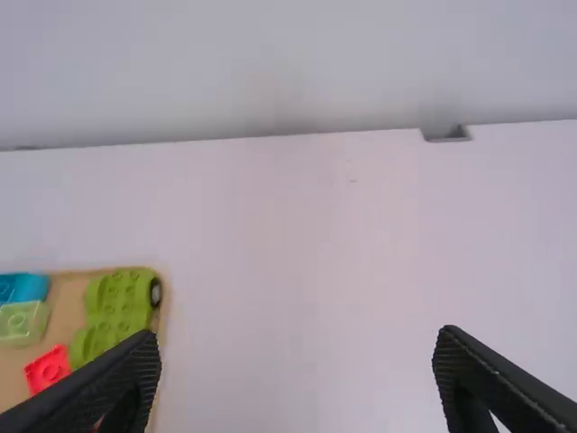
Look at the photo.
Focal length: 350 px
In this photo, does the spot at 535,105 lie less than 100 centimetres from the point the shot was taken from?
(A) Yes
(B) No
(A) Yes
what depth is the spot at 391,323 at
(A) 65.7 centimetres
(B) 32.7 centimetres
(B) 32.7 centimetres
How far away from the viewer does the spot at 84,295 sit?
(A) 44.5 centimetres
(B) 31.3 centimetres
(B) 31.3 centimetres
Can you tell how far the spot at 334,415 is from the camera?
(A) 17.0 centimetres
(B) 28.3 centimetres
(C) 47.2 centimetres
(B) 28.3 centimetres
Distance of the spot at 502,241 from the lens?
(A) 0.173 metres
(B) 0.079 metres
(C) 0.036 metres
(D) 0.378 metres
(D) 0.378 metres
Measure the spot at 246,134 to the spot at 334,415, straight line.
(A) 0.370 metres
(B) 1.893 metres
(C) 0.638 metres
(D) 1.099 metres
(A) 0.370 metres
